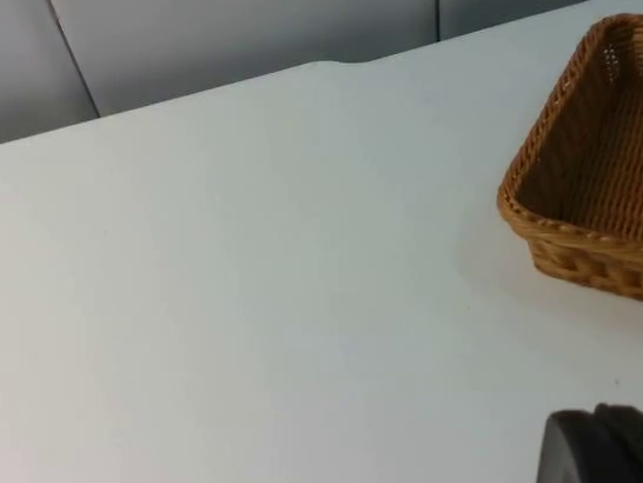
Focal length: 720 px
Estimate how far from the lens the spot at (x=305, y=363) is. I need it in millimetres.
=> Roughly 504 millimetres.
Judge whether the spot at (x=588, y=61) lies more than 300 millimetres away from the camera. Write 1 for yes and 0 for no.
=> 1
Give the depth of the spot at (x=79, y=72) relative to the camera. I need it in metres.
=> The spot at (x=79, y=72) sits about 0.783 metres away.
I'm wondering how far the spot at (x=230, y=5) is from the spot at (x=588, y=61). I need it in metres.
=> About 0.372 metres apart.
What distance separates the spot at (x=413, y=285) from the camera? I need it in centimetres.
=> Its depth is about 53.9 centimetres.
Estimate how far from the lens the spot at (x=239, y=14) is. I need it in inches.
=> Somewhere near 30.7 inches.
